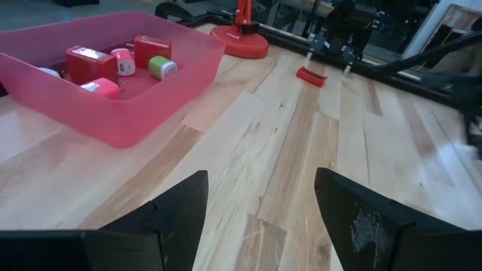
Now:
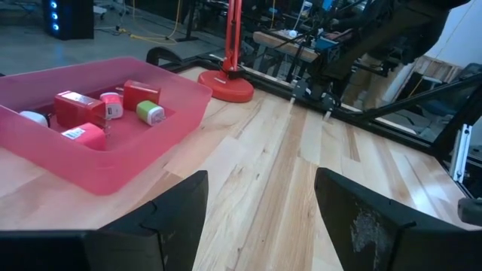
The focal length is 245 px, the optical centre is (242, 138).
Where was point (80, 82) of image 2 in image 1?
[91, 38]
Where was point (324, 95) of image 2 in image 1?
[344, 48]
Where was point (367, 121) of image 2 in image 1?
[390, 75]
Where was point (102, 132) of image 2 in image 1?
[116, 87]
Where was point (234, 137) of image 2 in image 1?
[250, 92]
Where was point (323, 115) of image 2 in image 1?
[342, 70]
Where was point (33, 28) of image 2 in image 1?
out of view
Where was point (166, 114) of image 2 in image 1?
[179, 68]
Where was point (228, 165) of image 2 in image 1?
[245, 120]
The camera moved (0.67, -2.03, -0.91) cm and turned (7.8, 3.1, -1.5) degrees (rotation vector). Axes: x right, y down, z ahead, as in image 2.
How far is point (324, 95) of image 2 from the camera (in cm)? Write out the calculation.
Match in image 1: (344, 48)
Lens distortion: small
Corrected for the turn = (344, 48) rotated by (-7.8, -3.1, 1.5) degrees = (327, 88)
Shift in y = 88 - 95 = -7 px, too small to triangulate
Depth by eye ≈ 71.3 cm
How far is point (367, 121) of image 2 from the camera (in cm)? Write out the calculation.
Match in image 1: (390, 75)
Lens distortion: small
Corrected for the turn = (390, 75) rotated by (-7.8, -3.1, 1.5) degrees = (370, 114)
Shift in y = 114 - 121 = -7 px, too small to triangulate
Depth by eye ≈ 70.2 cm
